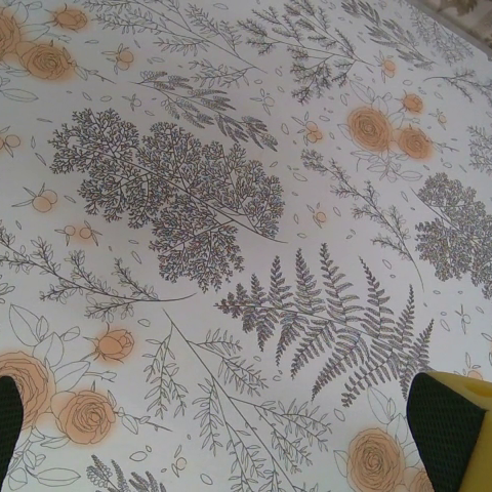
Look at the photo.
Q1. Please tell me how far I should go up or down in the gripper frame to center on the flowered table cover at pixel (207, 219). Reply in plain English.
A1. You'd move 25 millimeters down.

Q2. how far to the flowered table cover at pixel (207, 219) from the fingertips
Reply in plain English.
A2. Estimated at 172 millimeters.

